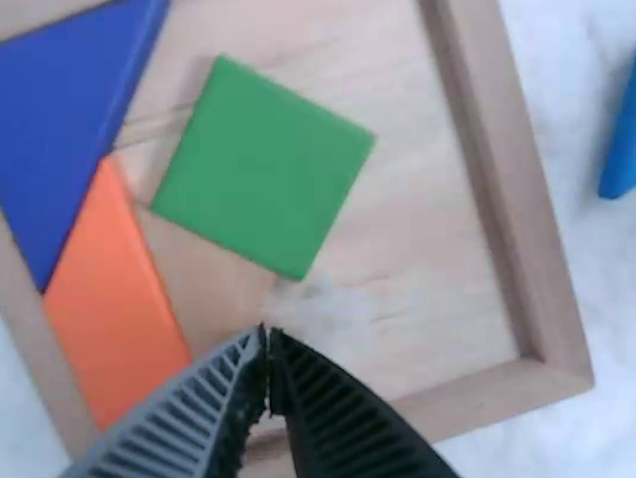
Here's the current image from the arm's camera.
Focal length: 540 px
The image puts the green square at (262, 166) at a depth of 12 centimeters.
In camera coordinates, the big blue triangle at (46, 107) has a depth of 11 centimeters.
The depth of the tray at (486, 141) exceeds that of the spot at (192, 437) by 3 centimeters.
